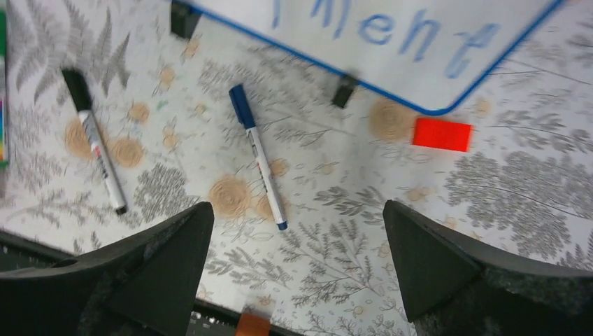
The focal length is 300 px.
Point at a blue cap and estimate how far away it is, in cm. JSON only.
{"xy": [236, 92], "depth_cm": 27.4}
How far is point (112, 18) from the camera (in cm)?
27.2
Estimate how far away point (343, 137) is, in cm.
28.7
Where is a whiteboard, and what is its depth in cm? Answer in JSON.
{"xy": [421, 48], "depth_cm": 22.9}
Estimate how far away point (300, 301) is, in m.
0.305
